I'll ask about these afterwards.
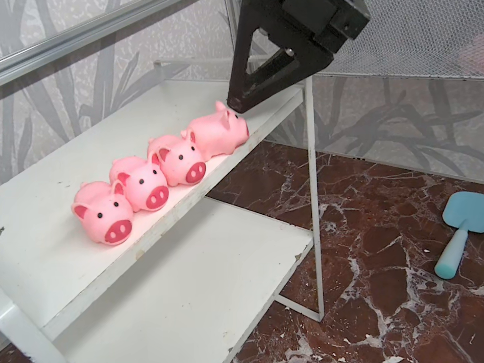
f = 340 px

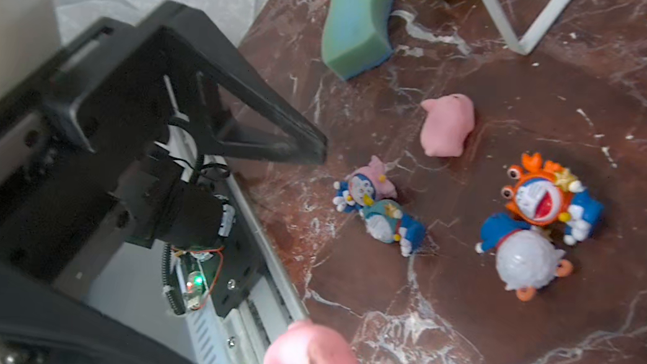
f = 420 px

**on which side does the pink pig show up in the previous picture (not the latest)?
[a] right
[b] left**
[b]

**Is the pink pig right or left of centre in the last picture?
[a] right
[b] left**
[a]

